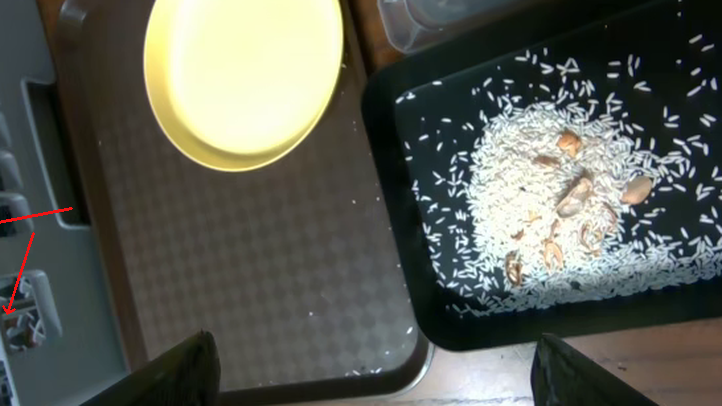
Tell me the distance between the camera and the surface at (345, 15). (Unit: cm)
31.2
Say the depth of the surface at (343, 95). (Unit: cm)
32.4
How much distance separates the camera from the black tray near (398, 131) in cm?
31.1
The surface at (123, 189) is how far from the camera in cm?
41.0
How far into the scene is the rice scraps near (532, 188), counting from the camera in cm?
27.5
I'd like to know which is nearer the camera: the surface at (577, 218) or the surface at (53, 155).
surface at (577, 218)
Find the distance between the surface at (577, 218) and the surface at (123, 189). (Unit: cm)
39.0
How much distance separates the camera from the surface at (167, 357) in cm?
8.2
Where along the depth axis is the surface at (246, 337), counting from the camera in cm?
36.8
